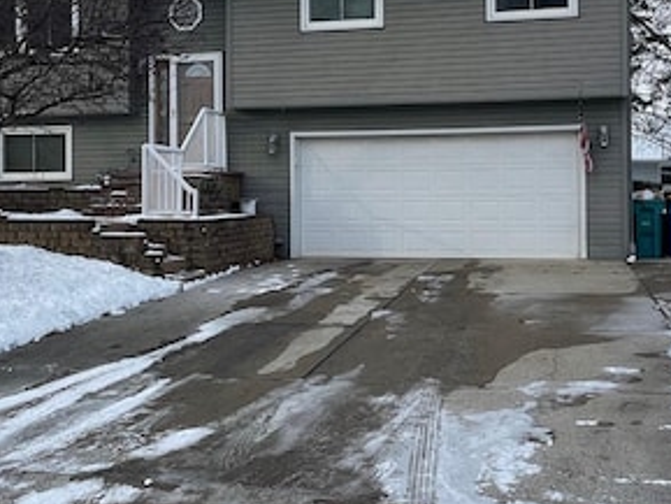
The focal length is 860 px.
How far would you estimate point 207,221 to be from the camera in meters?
12.1

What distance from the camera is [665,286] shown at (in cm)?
1077

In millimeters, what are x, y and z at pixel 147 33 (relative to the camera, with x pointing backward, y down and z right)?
(-9459, -2439, -2097)

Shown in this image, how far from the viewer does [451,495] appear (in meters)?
4.13

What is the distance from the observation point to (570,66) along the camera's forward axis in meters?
13.6

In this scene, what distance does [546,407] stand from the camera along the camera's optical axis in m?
5.57

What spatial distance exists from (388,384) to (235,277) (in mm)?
6060

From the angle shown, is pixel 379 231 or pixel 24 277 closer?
pixel 24 277

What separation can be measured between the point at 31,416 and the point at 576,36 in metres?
10.8

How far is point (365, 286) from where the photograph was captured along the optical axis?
434 inches

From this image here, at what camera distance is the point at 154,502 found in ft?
13.5

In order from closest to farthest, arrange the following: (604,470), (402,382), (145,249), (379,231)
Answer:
(604,470), (402,382), (145,249), (379,231)

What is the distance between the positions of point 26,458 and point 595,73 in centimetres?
1112

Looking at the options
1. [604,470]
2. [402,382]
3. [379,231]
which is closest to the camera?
[604,470]

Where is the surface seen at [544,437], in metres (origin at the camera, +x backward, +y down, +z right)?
(-4.96, 1.03, 1.17)

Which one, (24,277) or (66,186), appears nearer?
(24,277)

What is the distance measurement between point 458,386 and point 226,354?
84.7 inches

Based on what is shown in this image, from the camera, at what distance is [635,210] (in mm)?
14412

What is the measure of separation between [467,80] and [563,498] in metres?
10.7

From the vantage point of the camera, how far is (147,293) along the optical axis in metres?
10.4

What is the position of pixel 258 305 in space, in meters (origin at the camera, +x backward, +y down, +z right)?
(-9.72, 0.58, -0.86)

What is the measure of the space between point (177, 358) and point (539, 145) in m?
8.75

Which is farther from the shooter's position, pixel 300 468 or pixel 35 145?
pixel 35 145
